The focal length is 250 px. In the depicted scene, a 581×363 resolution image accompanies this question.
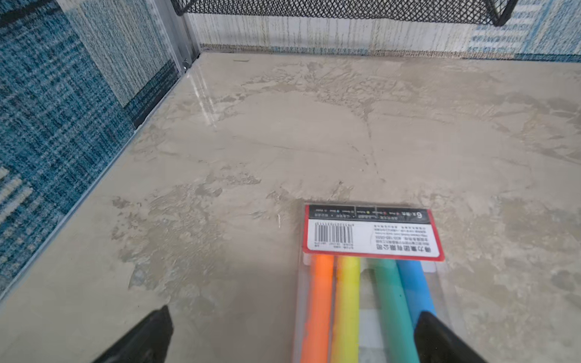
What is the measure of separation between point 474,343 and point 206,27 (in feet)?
1.552

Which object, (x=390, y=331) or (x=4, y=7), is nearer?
(x=390, y=331)

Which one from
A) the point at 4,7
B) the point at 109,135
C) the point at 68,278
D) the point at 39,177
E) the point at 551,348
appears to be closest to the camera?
the point at 551,348

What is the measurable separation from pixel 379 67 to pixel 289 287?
11.61 inches

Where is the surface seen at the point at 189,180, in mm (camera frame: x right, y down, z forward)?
(-96, -1, 238)

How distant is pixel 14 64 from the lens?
22.6 centimetres

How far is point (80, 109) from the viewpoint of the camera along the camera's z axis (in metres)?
0.288

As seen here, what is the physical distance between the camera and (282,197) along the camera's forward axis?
8.63 inches

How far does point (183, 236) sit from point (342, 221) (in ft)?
0.413

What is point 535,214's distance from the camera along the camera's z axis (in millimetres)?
193

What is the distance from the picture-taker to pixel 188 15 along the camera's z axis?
39.5 cm

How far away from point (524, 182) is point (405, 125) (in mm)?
109

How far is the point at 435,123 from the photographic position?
10.36 inches

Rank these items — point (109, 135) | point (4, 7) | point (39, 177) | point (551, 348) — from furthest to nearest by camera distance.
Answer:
point (109, 135) → point (39, 177) → point (4, 7) → point (551, 348)

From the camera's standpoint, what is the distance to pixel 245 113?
0.295m

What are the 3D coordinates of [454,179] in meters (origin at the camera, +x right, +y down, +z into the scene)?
(0.143, -0.001, 0.217)

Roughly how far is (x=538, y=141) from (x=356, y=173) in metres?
0.178

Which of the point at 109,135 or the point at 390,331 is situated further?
the point at 109,135

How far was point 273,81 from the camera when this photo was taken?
334 millimetres

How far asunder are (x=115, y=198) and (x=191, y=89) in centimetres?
16.9

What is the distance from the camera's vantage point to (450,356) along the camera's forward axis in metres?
0.074

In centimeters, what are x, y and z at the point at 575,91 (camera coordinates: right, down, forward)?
(31.6, -9.3, 27.8)

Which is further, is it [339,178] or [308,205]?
[339,178]
